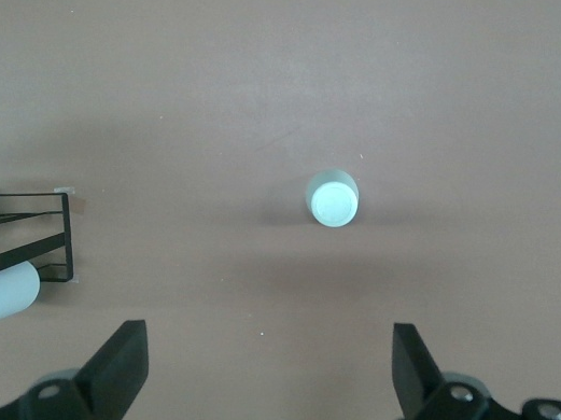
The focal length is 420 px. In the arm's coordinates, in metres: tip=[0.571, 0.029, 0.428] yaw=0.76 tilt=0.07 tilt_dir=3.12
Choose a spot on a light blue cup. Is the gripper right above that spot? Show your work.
Light blue cup: at (332, 191)
Going straight down, the gripper lands at: (306, 203)
Gap right in the picture ≈ 0.033 m
Gap up in the picture ≈ 0.025 m
Picture right, in the arm's axes = (cos(yaw), sin(yaw)) = (cos(0.76), sin(0.76)) = (0.725, 0.689)
Picture up, in the arm's axes = (-sin(yaw), cos(yaw)) = (-0.689, 0.725)
Move = gap right · picture right + gap up · picture up = 0.033 · (0.725, 0.689) + 0.025 · (-0.689, 0.725) = (0.007, 0.041) m
Goal = tip + move = (0.571, 0.029) + (0.007, 0.041) = (0.578, 0.070) m
Distance to move = √(0.007² + 0.041²) = 0.042 m
Lined up (within 0.02 m)? 0.042 ≥ 0.02, so no
